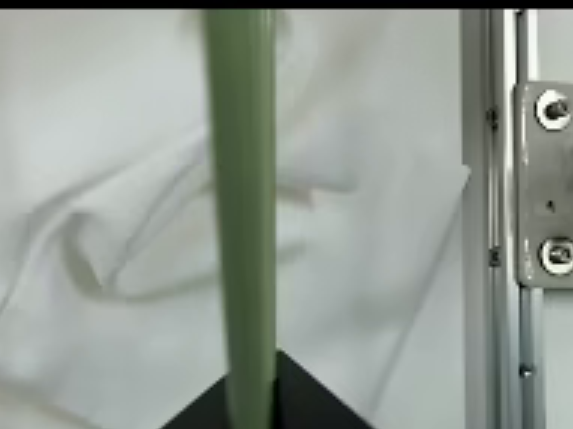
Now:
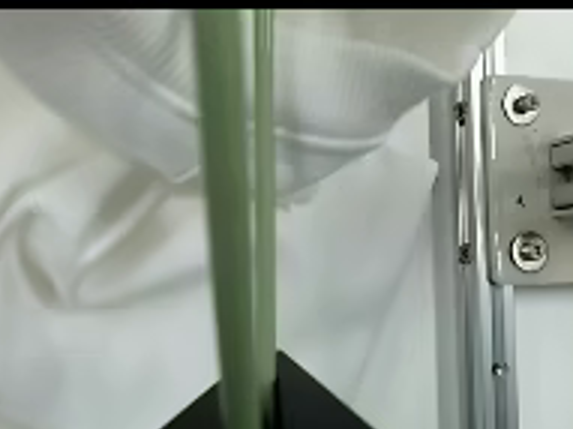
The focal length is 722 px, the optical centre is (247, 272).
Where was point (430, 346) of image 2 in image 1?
[458, 347]
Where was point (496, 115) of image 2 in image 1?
[528, 121]
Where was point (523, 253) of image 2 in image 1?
[553, 256]
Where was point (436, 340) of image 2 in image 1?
[464, 341]
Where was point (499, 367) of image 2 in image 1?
[526, 369]
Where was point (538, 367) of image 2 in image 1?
[567, 371]
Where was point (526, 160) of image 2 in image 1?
[557, 165]
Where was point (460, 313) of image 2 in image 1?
[488, 315]
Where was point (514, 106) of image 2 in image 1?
[546, 112]
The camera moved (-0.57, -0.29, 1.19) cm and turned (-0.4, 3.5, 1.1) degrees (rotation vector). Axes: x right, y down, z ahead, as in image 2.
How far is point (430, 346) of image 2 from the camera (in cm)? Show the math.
In image 1: (458, 347)
Lens distortion: small
With the camera's turn undone = (458, 347) rotated by (0.4, -3.5, -1.1) degrees = (412, 337)
Disparity in x = 412 - 430 = -18 px
Pixels from centre = 412 - 247 = 165 px
Depth = (focal length · move right - pixels from centre · move ahead) / disparity = (722 · (-0.57) - 165 · 1.19) / (-18) = (-411.54 - 196.35) / (-18) = -607.89 / (-18) = 33.8 cm
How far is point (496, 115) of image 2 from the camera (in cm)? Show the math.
In image 1: (528, 121)
Lens distortion: small
With the camera's turn undone = (528, 121) rotated by (0.4, -3.5, -1.1) degrees = (476, 114)
Disparity in x = 476 - 496 = -20 px
Pixels from centre = 476 - 247 = 229 px
Depth = (focal length · move right - pixels from centre · move ahead) / disparity = (722 · (-0.57) - 229 · 1.19) / (-20) = (-411.54 - 272.51) / (-20) = -684.05 / (-20) = 34.2 cm
